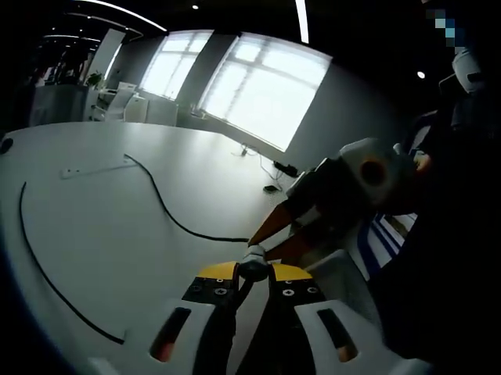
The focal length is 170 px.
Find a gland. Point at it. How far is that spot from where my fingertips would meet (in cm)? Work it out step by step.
Where the fingertips would meet: pixel (257, 266), depth ~ 11.6 cm
Gland: pixel (252, 268), depth ~ 10.4 cm
Forward = object depth - fingertip depth = 10.4 - 11.6 = -1.2 cm
Right of the fingertips ~ -0.4 cm
Down from the fingertips ~ -0.4 cm
Distance = sqrt(forward**2 + right**2 + down**2) = sqrt((-1.2)**2 + (-0.4)**2 + (-0.4)**2) = 1.3 cm
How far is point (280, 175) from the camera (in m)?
1.477
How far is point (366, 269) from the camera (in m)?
1.330
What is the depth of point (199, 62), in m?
2.522
